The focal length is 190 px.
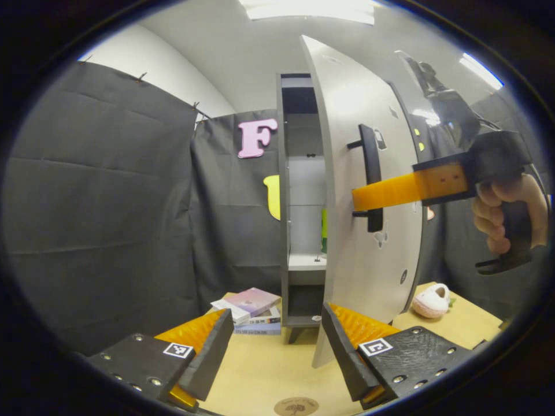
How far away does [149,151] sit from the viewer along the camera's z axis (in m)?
0.820

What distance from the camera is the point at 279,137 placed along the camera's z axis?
0.424m

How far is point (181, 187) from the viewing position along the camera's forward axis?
3.414ft

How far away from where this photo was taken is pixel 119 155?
0.638 metres

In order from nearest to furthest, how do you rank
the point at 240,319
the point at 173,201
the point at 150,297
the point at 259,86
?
the point at 240,319 < the point at 150,297 < the point at 173,201 < the point at 259,86

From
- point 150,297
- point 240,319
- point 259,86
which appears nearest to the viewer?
point 240,319

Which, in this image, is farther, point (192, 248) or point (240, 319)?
point (192, 248)

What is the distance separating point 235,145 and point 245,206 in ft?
1.629

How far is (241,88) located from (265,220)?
2.529m

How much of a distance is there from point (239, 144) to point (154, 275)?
3.527 feet

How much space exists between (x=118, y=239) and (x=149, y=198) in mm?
311

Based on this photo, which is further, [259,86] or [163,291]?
[259,86]

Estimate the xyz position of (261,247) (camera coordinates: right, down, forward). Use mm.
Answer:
(-94, 256, 1042)

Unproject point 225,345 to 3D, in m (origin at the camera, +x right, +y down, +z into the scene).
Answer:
(-0.036, 0.112, 0.094)

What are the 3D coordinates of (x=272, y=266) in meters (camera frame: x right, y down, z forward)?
(-0.026, 0.388, 1.028)

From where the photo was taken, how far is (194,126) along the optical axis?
3.937 feet

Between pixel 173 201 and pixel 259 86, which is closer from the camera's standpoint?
pixel 173 201

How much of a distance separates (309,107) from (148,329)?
151.2 cm

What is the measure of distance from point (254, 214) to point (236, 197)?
0.530 feet

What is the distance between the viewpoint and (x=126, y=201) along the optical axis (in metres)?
0.691

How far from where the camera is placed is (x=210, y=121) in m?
1.220

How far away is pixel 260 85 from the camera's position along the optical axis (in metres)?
2.194

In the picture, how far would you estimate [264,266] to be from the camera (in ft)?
3.389
